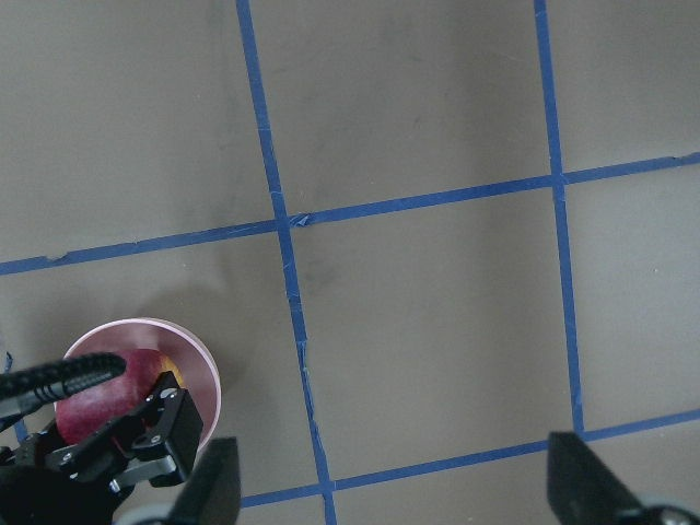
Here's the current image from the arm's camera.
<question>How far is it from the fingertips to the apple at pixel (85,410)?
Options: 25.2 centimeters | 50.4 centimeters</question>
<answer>25.2 centimeters</answer>
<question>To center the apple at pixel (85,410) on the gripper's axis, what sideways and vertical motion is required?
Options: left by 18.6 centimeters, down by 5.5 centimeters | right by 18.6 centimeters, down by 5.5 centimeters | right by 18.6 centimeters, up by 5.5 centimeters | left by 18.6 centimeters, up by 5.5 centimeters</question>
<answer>left by 18.6 centimeters, down by 5.5 centimeters</answer>
